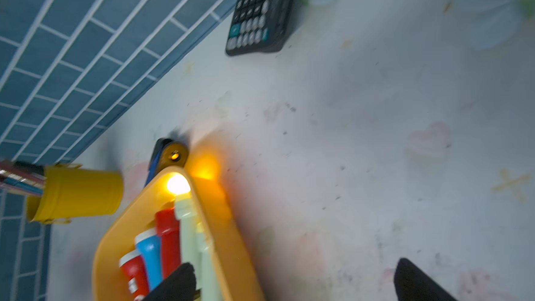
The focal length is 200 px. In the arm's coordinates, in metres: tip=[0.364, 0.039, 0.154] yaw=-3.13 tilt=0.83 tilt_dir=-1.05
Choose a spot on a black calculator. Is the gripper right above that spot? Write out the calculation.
Black calculator: pixel (259, 32)
Spot straight below the gripper: (353, 233)
Error right in the picture: about -0.115 m
Error up in the picture: about 0.259 m
Picture right, in the arm's axes = (cos(yaw), sin(yaw)) = (cos(-3.13), sin(-3.13)) = (-1.000, -0.012)
Picture up, in the arm's axes = (-sin(yaw), cos(yaw)) = (0.012, -1.000)
Move = error right * picture right + error up * picture up = -0.115 * (-1.000, -0.012) + 0.259 * (0.012, -1.000) = (0.118, -0.258) m
Target = tip + move = (0.364, 0.039) + (0.118, -0.258) = (0.482, -0.219) m
Length of the move = sqrt(0.118^2 + (-0.258)^2) = 0.284 m
Lined up (within 0.02 m)? 0.284 >= 0.02, so no
